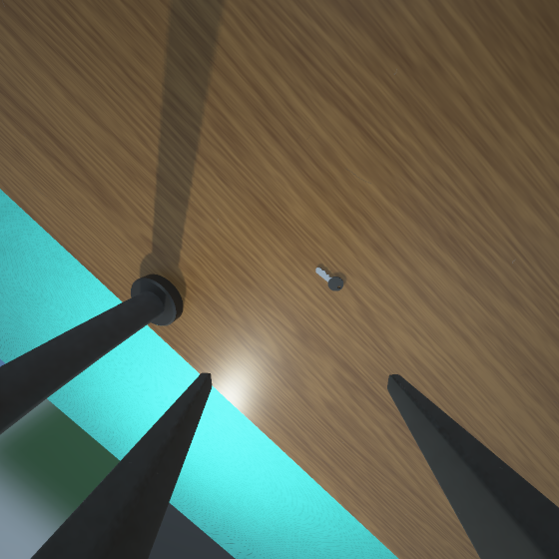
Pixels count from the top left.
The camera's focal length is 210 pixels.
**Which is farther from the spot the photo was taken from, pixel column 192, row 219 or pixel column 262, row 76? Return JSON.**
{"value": "pixel column 192, row 219"}

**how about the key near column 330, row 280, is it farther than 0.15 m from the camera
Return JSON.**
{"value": true}

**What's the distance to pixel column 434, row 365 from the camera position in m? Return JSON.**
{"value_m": 0.26}

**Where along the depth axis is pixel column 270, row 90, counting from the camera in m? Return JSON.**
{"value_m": 0.20}

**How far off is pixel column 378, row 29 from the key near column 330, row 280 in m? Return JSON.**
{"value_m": 0.22}

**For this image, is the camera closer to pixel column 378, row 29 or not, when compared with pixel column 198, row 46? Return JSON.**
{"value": true}

